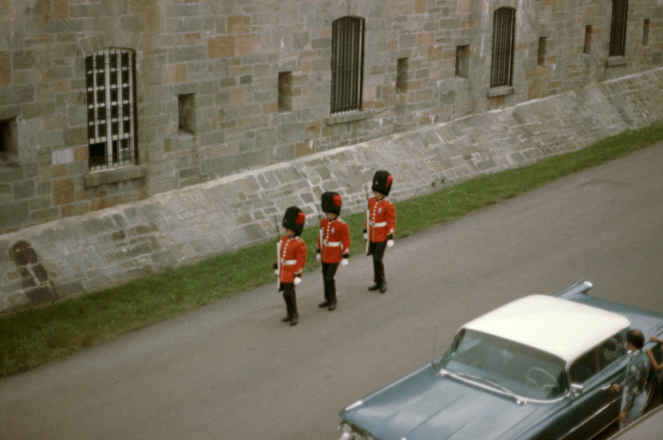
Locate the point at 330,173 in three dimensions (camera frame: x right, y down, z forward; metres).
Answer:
(-0.02, -0.86, 15.73)

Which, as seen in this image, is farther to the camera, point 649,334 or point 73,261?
point 73,261

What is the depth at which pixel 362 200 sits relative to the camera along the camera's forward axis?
15.8 meters

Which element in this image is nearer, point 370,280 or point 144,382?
point 144,382

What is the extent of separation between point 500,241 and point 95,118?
6612mm

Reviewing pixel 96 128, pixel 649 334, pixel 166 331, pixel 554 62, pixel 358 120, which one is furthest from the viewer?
pixel 554 62

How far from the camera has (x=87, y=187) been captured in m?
12.7

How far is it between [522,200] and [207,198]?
594 cm

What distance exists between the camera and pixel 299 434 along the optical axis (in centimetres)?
820

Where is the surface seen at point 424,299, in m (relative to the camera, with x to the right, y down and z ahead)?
(1.26, 1.07, 11.51)

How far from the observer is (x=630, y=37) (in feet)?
77.7

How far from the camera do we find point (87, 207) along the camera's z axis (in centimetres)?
1276

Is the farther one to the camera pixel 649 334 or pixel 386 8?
pixel 386 8

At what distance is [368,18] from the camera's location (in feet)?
54.2

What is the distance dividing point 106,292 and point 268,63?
5.24 metres

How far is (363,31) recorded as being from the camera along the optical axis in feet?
54.3

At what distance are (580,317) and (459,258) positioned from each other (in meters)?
4.85

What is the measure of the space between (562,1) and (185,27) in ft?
37.3

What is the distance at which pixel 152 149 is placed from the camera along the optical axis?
13500 mm

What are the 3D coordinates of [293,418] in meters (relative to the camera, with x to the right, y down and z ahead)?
(-0.38, 1.97, 8.49)

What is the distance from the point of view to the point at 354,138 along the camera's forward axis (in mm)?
16688

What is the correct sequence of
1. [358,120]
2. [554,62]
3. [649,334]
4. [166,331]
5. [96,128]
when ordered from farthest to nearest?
[554,62] → [358,120] → [96,128] → [166,331] → [649,334]

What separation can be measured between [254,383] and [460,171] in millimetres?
9603
